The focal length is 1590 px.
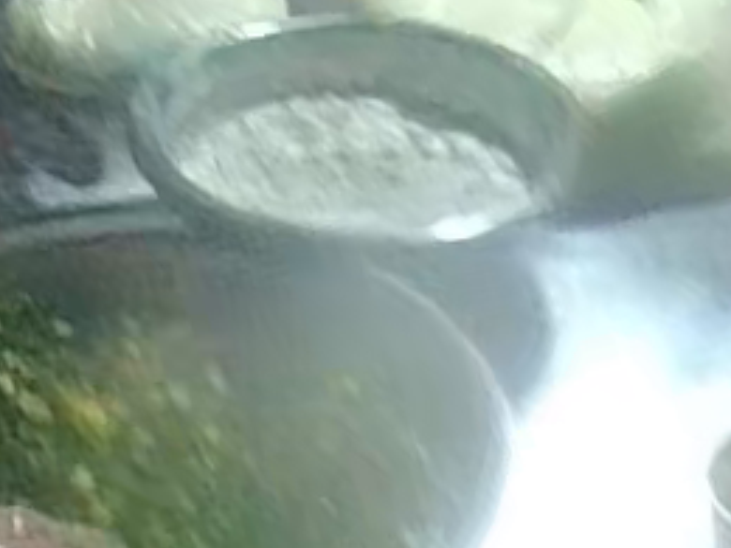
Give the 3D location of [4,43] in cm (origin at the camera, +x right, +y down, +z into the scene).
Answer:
(-25.8, -16.5, 118.9)

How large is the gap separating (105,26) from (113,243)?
14.26 inches

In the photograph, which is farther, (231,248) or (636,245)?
(636,245)

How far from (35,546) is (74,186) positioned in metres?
0.582

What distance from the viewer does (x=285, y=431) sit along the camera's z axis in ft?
2.758

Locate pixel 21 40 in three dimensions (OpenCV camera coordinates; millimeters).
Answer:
(-245, -167, 1185)

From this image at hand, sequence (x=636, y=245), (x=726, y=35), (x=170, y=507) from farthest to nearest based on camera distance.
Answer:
(x=726, y=35) > (x=636, y=245) > (x=170, y=507)

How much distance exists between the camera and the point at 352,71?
112.2 cm

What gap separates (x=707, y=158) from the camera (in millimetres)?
1133

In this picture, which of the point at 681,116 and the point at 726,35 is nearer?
the point at 681,116

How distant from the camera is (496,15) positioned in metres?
1.203

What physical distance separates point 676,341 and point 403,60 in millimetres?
269

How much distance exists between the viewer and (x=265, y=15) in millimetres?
1127

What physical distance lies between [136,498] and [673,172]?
1.639 ft

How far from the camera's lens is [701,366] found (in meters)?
1.079

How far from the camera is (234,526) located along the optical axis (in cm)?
81.3

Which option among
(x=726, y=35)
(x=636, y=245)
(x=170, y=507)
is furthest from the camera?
(x=726, y=35)

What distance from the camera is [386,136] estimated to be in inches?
44.13

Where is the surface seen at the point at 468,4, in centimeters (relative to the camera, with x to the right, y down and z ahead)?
(7.8, -20.5, 121.3)

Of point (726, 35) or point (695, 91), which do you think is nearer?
point (695, 91)

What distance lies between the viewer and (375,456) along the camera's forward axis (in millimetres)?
836

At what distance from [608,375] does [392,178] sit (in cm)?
20.4

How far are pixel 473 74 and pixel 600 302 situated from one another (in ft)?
0.594
